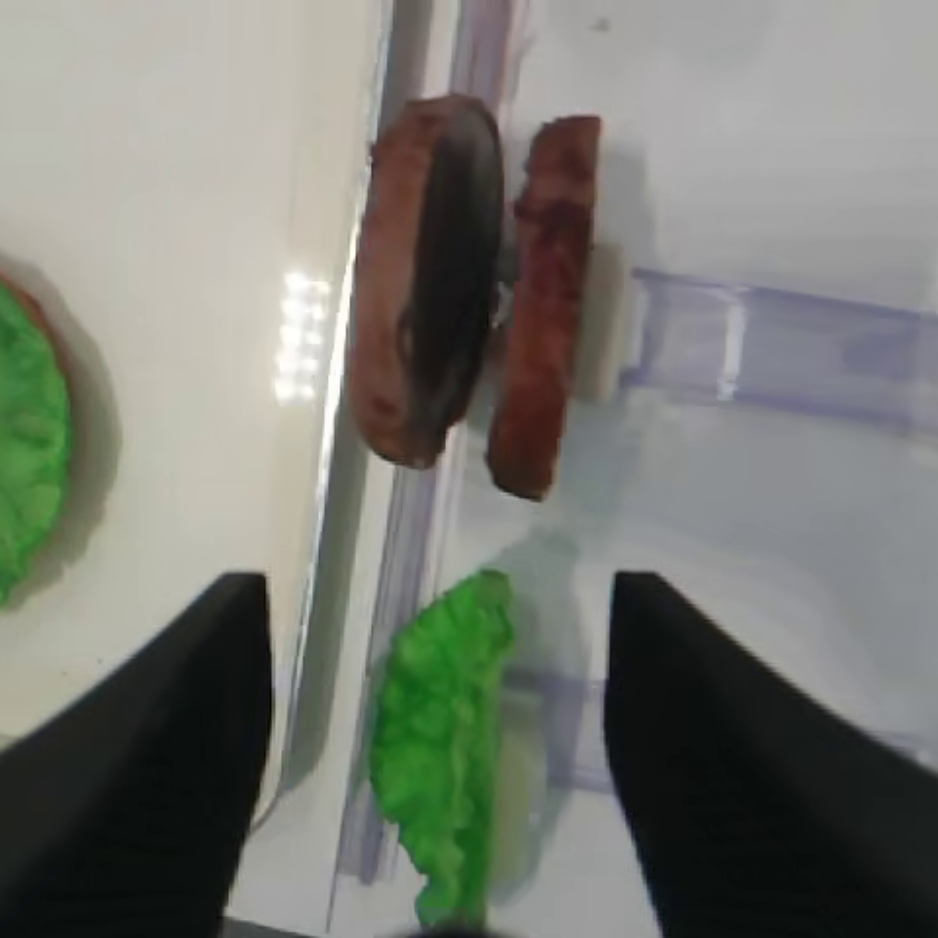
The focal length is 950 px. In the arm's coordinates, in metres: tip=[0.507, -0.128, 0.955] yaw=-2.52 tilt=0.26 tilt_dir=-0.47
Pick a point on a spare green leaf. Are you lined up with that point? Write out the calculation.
Spare green leaf: at (448, 739)
Where the gripper would land: (486, 493)
Offset right in the image ≈ -0.013 m
Offset up in the image ≈ -0.085 m
Image right, in the arm's axes = (cos(yaw), sin(yaw)) = (cos(-2.52), sin(-2.52)) = (-0.813, -0.582)
Image up, in the arm's axes = (-sin(yaw), cos(yaw)) = (0.582, -0.813)
Move = offset right × image right + offset up × image up = -0.013 × (-0.813, -0.582) + (-0.085) × (0.582, -0.813) = (-0.039, 0.077) m
New position = tip + move = (0.507, -0.128) + (-0.039, 0.077) = (0.468, -0.051) m
Length of the move = √((-0.039)² + 0.077²) = 0.086 m
Lined up (within 0.02 m)? 0.086 ≥ 0.02, so no
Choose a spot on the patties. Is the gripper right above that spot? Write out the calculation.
Patties: at (471, 298)
Where the gripper would land: (486, 493)
Offset right in the image ≈ -0.007 m
Offset up in the image ≈ 0.043 m
Image right, in the arm's axes = (cos(yaw), sin(yaw)) = (cos(-2.52), sin(-2.52)) = (-0.813, -0.582)
Image up, in the arm's axes = (-sin(yaw), cos(yaw)) = (0.582, -0.813)
Move = offset right × image right + offset up × image up = -0.007 × (-0.813, -0.582) + 0.043 × (0.582, -0.813) = (0.031, -0.031) m
New position = tip + move = (0.507, -0.128) + (0.031, -0.031) = (0.538, -0.159) m
Length of the move = √(0.031² + (-0.031)²) = 0.044 m
Lined up (within 0.02 m)? 0.044 ≥ 0.02, so no
